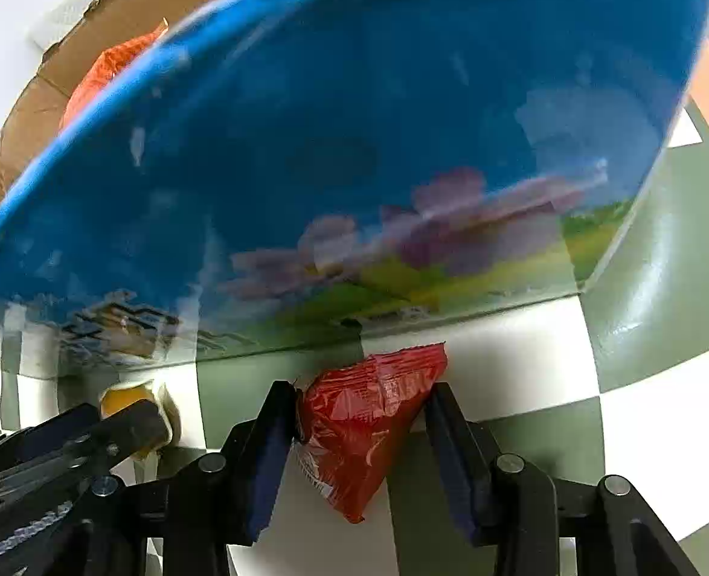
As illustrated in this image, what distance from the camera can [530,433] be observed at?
0.339 feet

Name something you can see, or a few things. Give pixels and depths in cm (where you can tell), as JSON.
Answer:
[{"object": "box", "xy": [363, 128]}, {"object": "red packet", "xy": [363, 418], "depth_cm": 9.6}]

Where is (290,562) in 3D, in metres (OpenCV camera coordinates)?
(-0.026, 0.112, 0.121)

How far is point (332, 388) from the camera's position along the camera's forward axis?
0.100 meters

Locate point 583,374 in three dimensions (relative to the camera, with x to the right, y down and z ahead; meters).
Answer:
(0.073, 0.027, 0.101)

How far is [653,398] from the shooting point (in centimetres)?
9.0

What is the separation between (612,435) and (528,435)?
30 millimetres

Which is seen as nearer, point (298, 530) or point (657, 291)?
point (657, 291)

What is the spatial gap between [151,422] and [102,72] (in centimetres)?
17.9

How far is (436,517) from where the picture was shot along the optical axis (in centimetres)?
11.1

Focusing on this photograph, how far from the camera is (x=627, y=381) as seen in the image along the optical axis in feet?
0.310

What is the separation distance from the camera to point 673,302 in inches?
3.65

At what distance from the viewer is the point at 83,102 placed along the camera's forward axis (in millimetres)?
136

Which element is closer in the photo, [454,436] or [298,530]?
[454,436]

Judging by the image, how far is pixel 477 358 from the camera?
11.5 centimetres

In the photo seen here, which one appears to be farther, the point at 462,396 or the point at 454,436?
the point at 462,396

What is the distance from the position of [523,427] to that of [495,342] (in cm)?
3.0

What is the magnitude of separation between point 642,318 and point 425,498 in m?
0.097
